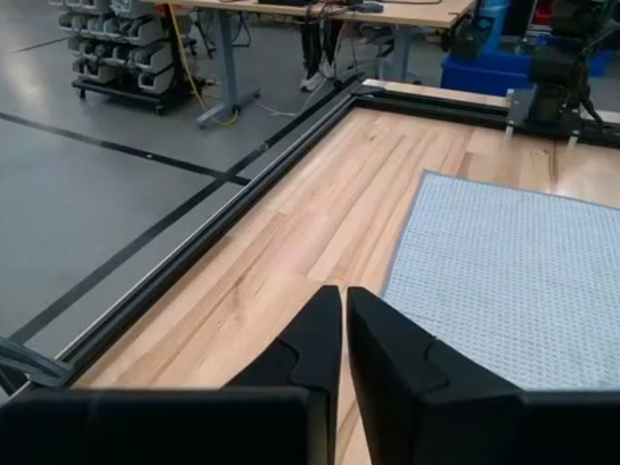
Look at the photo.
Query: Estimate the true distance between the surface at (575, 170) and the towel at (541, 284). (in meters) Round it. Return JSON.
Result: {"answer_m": 0.30}
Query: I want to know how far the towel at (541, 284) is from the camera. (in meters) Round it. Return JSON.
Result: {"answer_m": 0.48}
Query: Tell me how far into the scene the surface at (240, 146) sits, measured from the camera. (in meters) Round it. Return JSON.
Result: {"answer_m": 2.58}
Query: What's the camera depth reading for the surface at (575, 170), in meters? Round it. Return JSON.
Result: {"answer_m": 0.68}
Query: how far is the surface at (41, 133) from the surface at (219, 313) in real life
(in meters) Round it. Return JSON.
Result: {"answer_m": 2.92}
